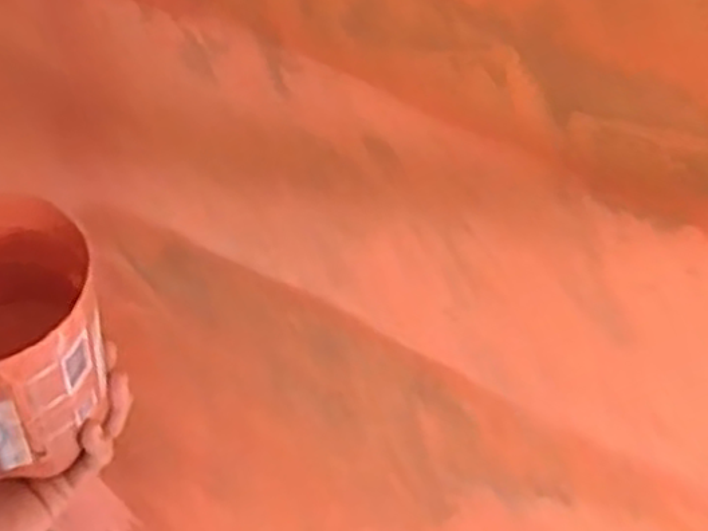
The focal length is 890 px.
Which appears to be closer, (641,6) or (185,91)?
(641,6)

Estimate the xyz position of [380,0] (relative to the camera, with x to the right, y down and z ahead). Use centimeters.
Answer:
(1.7, -17.1, 56.4)

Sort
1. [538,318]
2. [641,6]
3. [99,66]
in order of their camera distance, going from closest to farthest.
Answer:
[641,6]
[538,318]
[99,66]

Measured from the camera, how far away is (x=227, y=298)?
2.990 feet

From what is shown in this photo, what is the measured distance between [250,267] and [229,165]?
0.361 feet

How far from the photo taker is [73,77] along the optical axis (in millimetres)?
826

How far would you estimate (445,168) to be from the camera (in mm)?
625

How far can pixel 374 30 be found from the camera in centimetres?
58.0

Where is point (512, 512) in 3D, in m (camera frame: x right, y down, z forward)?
(0.152, 0.235, 0.872)

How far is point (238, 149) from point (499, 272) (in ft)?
0.80

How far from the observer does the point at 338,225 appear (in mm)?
729

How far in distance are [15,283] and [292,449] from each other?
621 mm

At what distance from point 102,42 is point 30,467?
43.1cm

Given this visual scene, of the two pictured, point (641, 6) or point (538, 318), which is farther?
point (538, 318)

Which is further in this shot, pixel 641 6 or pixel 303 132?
pixel 303 132

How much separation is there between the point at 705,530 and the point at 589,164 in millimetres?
347

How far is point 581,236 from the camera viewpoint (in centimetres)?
59.9

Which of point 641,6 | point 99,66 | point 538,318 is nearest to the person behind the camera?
point 641,6

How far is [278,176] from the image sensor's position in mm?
737

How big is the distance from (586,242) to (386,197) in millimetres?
157

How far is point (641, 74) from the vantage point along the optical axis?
0.50 m

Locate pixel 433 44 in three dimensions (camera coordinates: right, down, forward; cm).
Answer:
(5.1, -14.1, 56.0)

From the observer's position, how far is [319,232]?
2.447 ft
